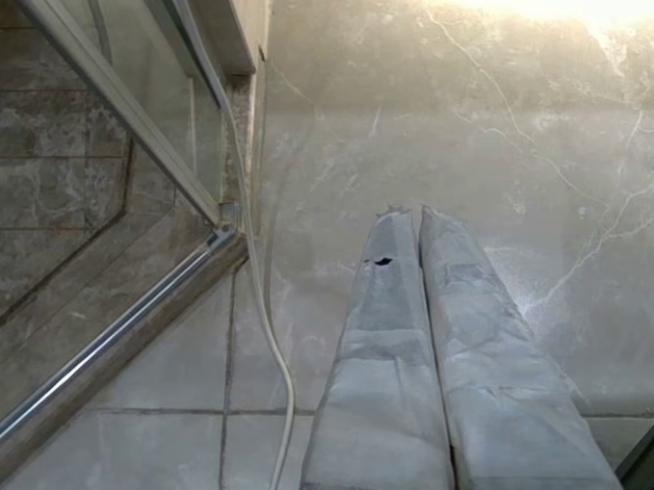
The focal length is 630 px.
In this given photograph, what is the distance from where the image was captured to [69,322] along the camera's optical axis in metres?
0.563

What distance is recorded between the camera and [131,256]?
0.571 m

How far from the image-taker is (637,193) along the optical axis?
1.879ft

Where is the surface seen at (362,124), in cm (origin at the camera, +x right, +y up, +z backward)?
(3.5, 11.7, -61.3)

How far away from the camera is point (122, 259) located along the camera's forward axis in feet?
1.877

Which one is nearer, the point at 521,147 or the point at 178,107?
the point at 178,107

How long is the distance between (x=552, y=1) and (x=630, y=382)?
38.0 cm

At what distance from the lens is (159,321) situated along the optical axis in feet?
1.842

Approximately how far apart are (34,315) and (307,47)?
0.361 m

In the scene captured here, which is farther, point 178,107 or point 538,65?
point 538,65

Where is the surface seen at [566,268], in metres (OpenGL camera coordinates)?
(0.218, -0.021, -0.561)

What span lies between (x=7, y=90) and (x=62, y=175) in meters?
0.110

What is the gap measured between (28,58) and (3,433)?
1.176 feet

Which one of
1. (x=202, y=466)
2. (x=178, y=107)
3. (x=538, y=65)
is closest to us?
(x=178, y=107)

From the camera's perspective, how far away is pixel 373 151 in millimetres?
606

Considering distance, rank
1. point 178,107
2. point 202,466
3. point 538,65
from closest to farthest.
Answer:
point 178,107 → point 202,466 → point 538,65

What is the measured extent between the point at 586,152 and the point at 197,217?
36.5 centimetres

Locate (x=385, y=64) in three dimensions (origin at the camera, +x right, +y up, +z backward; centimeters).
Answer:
(5.8, 18.0, -62.7)

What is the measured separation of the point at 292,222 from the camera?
594mm

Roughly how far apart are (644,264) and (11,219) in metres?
0.581

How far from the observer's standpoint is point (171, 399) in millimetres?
559

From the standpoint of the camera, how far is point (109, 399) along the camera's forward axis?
0.564m

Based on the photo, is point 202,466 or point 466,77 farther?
point 466,77
